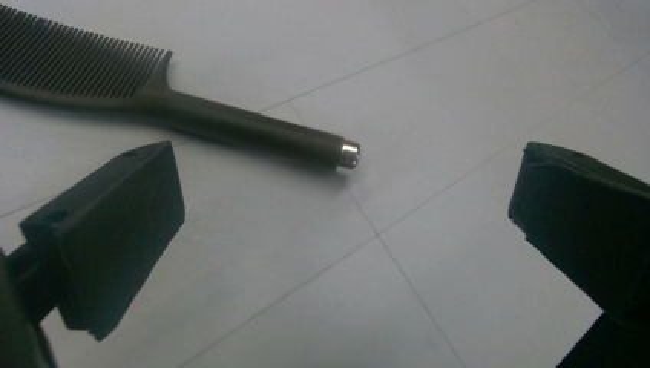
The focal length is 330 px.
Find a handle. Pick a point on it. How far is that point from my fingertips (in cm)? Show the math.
Where the fingertips would meet: at (339, 169), depth ≈ 10.8 cm
Handle: at (209, 118), depth ≈ 16.6 cm
Forward = object depth - fingertip depth = 16.6 - 10.8 = 5.8 cm
Right of the fingertips ≈ -6.3 cm
Down from the fingertips ≈ -2.8 cm
Distance = sqrt(forward^2 + right^2 + down^2) = sqrt(5.8^2 + (-6.3)^2 + (-2.8)^2) = 9.0 cm
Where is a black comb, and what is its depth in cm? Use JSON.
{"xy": [68, 66], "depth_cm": 16.9}
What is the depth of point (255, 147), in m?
0.170
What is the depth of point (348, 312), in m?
0.161
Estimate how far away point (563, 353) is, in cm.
17.8
